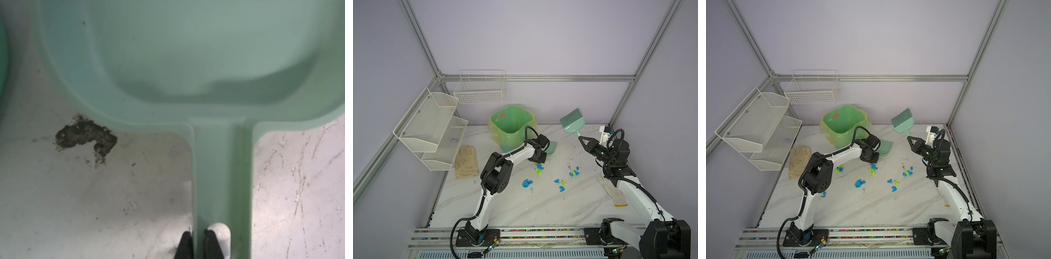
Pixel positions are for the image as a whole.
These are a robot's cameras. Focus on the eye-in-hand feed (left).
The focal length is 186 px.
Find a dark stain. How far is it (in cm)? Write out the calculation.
Position in the image: (84, 137)
Edge pixels: (63, 128), (110, 150)
Size in pixels = sqrt((110 - 63)^2 + (150 - 128)^2) = 52 px
Physical size ≈ 2.8 cm
Depth = focal length * physical size / size in pixels = 186 * 2.8 / 52 = 10.0 cm
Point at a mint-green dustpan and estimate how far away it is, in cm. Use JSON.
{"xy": [212, 46], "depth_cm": 10.2}
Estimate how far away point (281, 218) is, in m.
0.119
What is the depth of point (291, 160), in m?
0.115
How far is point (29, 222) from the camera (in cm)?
10.6
